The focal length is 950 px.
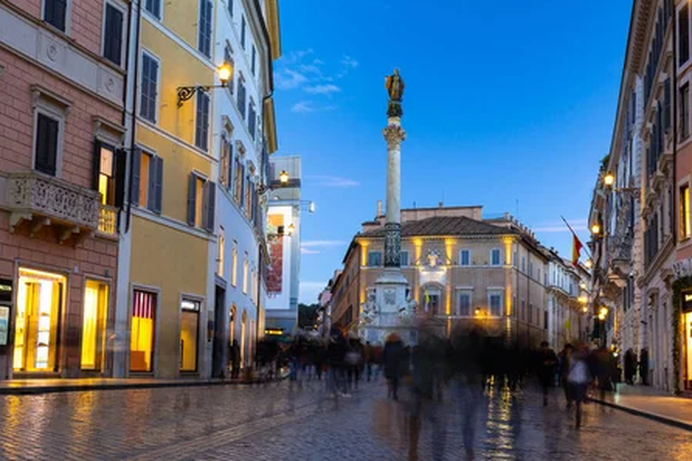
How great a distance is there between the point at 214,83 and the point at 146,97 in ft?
18.6

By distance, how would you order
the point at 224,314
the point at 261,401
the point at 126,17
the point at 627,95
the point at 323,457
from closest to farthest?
the point at 323,457 < the point at 261,401 < the point at 126,17 < the point at 224,314 < the point at 627,95

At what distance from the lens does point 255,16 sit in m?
48.7

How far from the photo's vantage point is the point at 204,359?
36.2 m

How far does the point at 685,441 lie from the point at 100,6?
2168 cm

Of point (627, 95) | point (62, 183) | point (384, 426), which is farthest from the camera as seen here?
point (627, 95)

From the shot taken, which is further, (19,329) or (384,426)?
(19,329)

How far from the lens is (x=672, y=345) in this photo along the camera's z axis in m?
32.5

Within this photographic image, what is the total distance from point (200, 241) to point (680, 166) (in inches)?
688

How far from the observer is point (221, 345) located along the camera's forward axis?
124ft

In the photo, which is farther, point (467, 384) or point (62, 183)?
point (62, 183)

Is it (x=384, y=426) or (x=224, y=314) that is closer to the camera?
(x=384, y=426)

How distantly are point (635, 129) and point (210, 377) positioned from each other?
934 inches

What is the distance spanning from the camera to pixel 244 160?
4683cm

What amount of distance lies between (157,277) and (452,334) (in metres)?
22.1

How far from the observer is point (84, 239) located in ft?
92.8

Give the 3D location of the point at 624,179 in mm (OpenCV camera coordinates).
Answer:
(16273, -2989, 55254)

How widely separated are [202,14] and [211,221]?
7.89m

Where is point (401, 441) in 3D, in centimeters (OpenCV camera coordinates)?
(77, 297, 1326)

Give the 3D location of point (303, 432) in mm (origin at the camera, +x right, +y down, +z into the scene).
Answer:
(-644, 3046, 14265)

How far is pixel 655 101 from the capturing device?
3703cm

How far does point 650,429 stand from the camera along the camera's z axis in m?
18.1

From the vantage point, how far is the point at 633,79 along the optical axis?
49.6 metres
